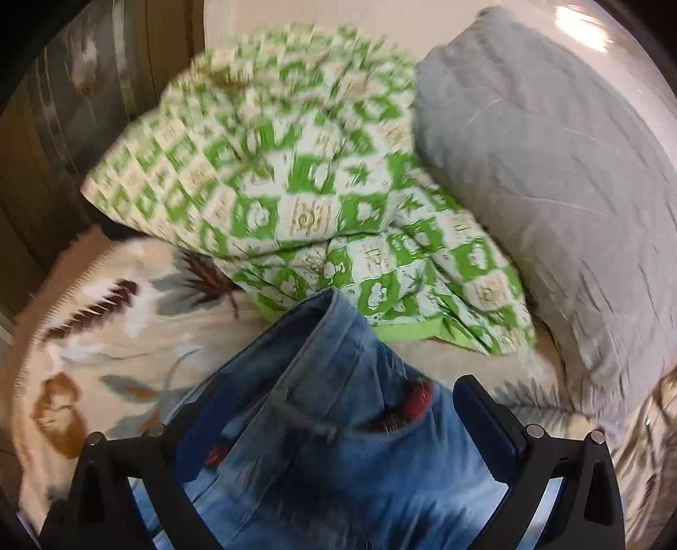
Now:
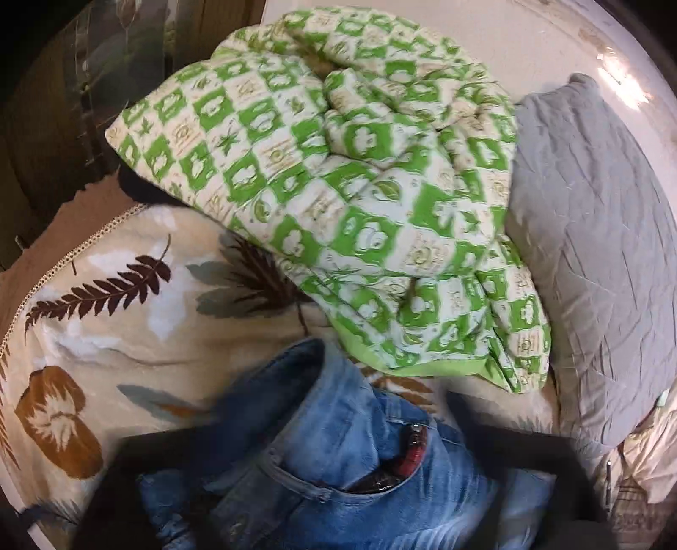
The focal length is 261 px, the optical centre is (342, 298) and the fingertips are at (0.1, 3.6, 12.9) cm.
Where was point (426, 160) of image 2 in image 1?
[299, 135]
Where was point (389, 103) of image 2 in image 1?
[283, 101]
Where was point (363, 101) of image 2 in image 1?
[258, 109]
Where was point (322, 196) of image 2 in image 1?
[223, 196]
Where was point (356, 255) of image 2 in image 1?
[251, 235]
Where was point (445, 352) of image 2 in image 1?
[378, 315]
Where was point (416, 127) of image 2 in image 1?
[298, 113]
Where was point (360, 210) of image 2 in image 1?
[245, 196]
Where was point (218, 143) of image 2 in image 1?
[156, 180]
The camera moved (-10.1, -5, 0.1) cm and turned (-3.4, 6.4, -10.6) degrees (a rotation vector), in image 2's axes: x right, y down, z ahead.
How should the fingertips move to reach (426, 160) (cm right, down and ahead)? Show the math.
Same point in image 1: (299, 135)
Lens distortion: too large to triangulate
Estimated depth ≈ 18.6 cm
Right of the camera ≈ 7.0 cm
Down from the camera ≈ -11.4 cm
Offset = (right, down, depth) - fingertips = (7.0, -11.4, 18.6) - (0.1, 3.6, 12.9) = (6.9, -15.0, 5.7) cm
Would the fingertips close on that exact spot? no
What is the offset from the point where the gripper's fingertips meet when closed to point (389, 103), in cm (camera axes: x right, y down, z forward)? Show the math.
Same point in image 1: (283, 101)
Lens distortion: too large to triangulate
Estimated depth ≈ 21.3 cm
Right of the camera ≈ 4.9 cm
Down from the camera ≈ -20.4 cm
Offset = (right, down, depth) - fingertips = (4.9, -20.4, 21.3) - (0.1, 3.6, 12.9) = (4.8, -24.0, 8.4) cm
Would the fingertips close on that exact spot? no
